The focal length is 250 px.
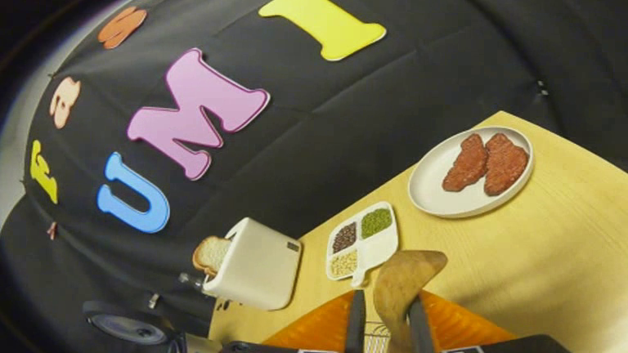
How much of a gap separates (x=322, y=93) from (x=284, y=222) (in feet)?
1.333

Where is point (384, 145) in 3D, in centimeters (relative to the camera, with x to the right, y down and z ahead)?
(15.6, -8.1, 54.1)

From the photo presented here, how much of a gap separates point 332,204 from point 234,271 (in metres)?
0.332

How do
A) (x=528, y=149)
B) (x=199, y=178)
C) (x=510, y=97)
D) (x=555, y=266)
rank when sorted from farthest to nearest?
(x=199, y=178) > (x=510, y=97) > (x=528, y=149) > (x=555, y=266)

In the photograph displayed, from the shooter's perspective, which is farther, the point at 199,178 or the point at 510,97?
the point at 199,178

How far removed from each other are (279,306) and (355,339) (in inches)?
15.93

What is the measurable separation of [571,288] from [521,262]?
0.063 meters

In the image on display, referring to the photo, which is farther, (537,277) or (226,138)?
(226,138)

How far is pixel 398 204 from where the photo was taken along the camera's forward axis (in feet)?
1.219

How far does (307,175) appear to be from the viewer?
0.599 m

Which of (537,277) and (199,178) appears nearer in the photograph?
(537,277)

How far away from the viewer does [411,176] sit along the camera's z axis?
356 mm

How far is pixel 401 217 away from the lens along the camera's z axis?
0.341 metres

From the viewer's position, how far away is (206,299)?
95.9 cm

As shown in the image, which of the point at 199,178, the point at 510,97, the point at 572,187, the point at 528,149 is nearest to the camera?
the point at 572,187

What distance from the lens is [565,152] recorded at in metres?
0.168

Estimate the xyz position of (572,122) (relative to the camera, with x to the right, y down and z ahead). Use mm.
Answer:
(651, -213, 352)

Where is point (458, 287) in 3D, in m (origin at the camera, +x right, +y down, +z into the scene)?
(0.137, 0.123, 0.189)

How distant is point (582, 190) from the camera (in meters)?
0.127

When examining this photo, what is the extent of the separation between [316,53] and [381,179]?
373 mm

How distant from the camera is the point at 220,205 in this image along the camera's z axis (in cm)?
66.7

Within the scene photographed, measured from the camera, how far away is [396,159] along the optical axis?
0.558 m

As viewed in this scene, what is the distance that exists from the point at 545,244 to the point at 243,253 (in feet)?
1.547
